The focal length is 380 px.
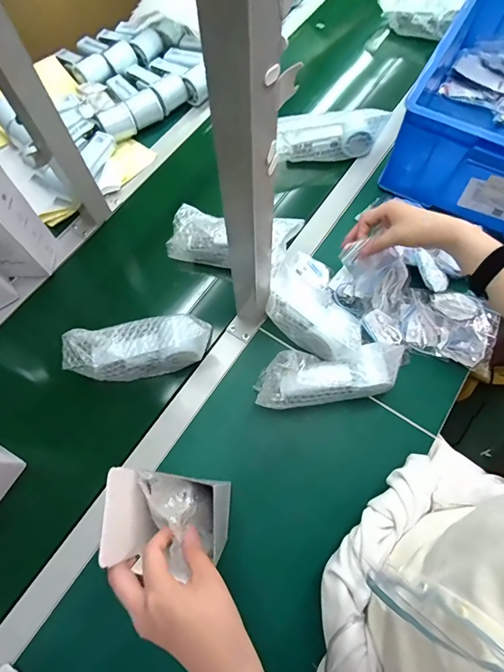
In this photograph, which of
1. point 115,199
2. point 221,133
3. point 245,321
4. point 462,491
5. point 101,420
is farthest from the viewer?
point 101,420

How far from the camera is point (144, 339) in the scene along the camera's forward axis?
54.9cm

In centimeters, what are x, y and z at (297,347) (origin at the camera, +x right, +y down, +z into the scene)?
(6.9, 1.7, 58.2)

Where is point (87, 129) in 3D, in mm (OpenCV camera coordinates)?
(-303, -382, 708)

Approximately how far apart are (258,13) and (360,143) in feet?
1.80

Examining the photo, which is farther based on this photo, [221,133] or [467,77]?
[467,77]

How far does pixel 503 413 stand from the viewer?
1352 millimetres

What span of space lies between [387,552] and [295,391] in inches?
8.33

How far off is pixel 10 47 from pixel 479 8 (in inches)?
32.99

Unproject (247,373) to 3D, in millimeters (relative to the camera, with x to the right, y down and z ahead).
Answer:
(-7, 59, 608)

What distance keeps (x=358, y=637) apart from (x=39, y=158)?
70.9 cm

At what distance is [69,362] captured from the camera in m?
0.53

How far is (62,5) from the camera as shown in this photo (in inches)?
44.67

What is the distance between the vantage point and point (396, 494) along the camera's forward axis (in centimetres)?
41.5

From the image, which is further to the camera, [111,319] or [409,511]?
[111,319]

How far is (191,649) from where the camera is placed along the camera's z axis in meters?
0.28

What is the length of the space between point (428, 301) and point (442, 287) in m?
0.03

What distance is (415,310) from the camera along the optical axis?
0.59 metres

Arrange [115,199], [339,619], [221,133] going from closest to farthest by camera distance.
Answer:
1. [221,133]
2. [339,619]
3. [115,199]

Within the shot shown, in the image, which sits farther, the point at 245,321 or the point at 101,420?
the point at 101,420

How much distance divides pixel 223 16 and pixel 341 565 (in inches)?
18.50

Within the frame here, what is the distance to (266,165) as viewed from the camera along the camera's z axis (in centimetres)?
32.7

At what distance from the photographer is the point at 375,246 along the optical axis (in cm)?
49.4
